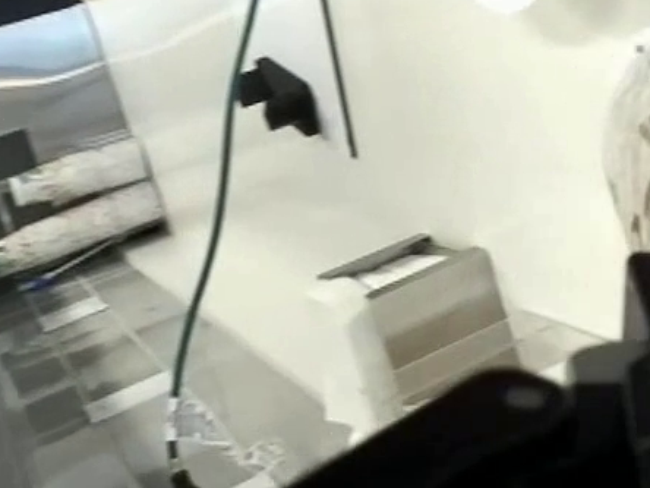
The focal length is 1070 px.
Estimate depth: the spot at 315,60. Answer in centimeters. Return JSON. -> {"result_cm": 116.2}
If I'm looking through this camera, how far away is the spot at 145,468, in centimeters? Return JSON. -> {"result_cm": 127.0}
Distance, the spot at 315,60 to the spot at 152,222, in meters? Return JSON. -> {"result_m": 1.330}
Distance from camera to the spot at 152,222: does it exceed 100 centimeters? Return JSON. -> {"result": true}
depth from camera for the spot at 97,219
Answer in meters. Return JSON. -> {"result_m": 2.413}
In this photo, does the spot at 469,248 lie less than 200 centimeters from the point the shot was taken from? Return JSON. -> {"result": true}
